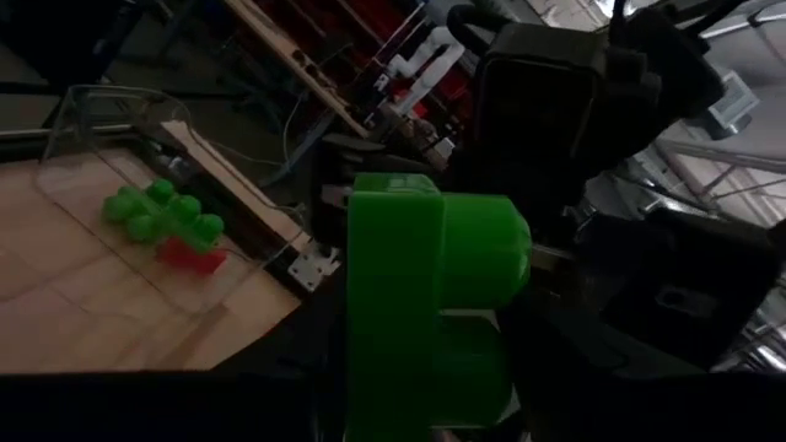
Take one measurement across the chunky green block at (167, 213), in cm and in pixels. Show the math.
True size ≈ 12.4 cm
Edge pixels: (105, 202), (222, 223)
Size in the image = sqrt((222 - 105)^2 + (223 - 202)^2) = 119 px
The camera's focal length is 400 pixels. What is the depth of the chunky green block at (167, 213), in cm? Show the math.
Depth = focal length * true size / size in the image = 400 * 12.4 / 119 = 41.7 cm
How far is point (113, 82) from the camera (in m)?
2.088
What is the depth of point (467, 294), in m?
0.082
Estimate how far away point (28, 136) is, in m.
0.409
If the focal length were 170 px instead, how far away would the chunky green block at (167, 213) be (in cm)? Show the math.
Depth = focal length * true size / size in the image = 170 * 12.4 / 119 = 17.7 cm
